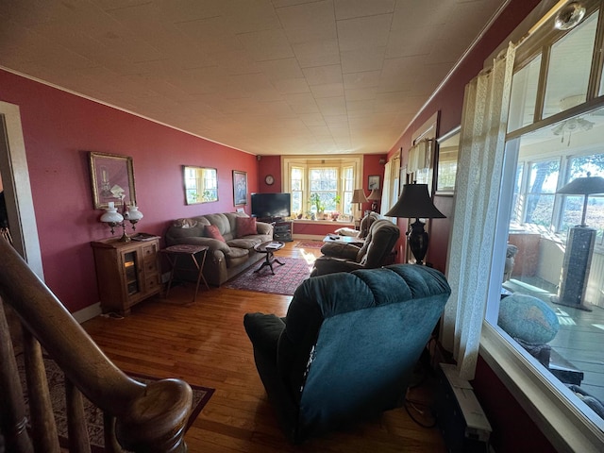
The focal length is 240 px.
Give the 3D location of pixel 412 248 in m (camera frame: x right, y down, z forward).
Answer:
(0.92, 0.18, 2.03)

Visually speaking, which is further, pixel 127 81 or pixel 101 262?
pixel 101 262

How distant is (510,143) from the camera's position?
1.36m

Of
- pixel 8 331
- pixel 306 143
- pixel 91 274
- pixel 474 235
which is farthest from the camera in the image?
pixel 306 143

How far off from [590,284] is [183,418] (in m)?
1.62

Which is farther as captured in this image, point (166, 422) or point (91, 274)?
point (91, 274)

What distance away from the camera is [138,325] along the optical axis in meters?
2.58

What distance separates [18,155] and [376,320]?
309cm

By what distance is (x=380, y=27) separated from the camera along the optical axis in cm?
149

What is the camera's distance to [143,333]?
95.8 inches

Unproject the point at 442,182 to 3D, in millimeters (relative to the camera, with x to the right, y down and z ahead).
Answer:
(1270, -398, 2213)

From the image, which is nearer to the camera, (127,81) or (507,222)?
(507,222)

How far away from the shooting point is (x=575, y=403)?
3.09 ft

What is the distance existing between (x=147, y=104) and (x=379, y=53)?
8.43 ft

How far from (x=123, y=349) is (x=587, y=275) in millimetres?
3202

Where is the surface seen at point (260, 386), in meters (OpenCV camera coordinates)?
(-0.31, 1.19, 1.81)

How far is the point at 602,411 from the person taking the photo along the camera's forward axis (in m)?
0.93

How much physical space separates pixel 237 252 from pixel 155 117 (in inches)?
86.3

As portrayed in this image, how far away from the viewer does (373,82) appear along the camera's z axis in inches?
88.0

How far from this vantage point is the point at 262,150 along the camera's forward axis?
6.05m

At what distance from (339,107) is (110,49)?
2.13 meters

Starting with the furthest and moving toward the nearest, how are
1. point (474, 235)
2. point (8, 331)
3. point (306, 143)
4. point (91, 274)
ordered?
point (306, 143), point (91, 274), point (474, 235), point (8, 331)

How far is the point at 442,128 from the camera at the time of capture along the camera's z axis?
87.7 inches
